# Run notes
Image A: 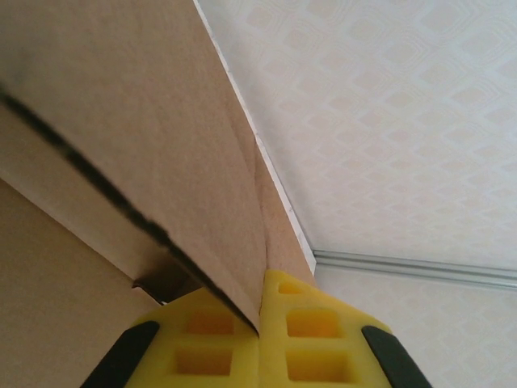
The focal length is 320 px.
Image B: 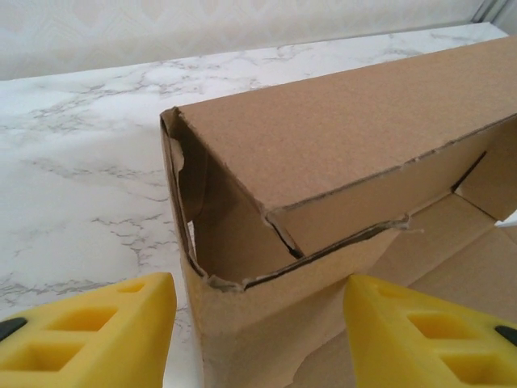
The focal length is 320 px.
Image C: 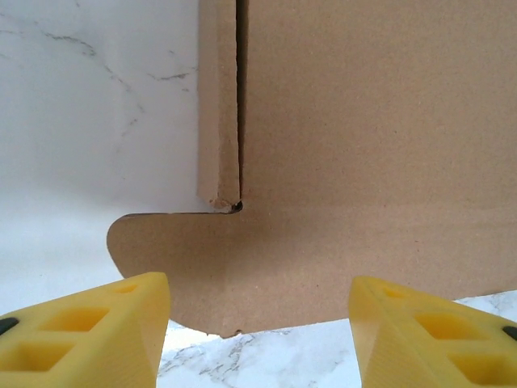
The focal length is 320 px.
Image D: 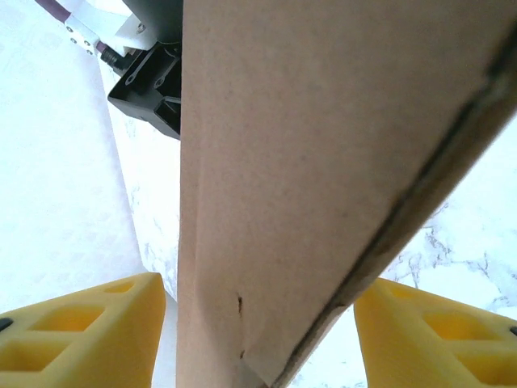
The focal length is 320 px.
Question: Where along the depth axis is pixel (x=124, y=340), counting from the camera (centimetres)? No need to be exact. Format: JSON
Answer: {"result_cm": 7}

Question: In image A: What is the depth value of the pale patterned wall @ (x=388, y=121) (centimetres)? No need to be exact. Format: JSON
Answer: {"result_cm": 41}

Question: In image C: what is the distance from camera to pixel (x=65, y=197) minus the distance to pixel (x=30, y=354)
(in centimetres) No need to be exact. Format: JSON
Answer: {"result_cm": 7}

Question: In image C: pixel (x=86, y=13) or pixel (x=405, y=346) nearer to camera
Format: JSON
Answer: {"result": "pixel (x=405, y=346)"}

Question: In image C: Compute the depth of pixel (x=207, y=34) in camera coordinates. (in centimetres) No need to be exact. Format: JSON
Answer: {"result_cm": 14}

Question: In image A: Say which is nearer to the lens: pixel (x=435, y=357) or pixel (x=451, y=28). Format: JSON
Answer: {"result": "pixel (x=451, y=28)"}

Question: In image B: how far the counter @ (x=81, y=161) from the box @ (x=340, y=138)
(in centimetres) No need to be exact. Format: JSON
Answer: {"result_cm": 24}

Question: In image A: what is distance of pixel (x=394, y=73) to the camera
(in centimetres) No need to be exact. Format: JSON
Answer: {"result_cm": 35}

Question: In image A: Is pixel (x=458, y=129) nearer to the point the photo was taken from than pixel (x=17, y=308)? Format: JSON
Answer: {"result": false}

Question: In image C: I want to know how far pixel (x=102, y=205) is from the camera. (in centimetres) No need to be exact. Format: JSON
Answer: {"result_cm": 14}

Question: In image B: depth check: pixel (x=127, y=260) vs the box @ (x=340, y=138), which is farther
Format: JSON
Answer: {"result": "pixel (x=127, y=260)"}

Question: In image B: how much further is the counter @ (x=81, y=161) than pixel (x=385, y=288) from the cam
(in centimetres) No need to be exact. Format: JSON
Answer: {"result_cm": 18}

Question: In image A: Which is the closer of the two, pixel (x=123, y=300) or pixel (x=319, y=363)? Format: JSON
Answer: {"result": "pixel (x=319, y=363)"}

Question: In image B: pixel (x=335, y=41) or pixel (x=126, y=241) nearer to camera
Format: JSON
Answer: {"result": "pixel (x=126, y=241)"}

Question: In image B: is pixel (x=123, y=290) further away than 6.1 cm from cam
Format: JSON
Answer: {"result": true}

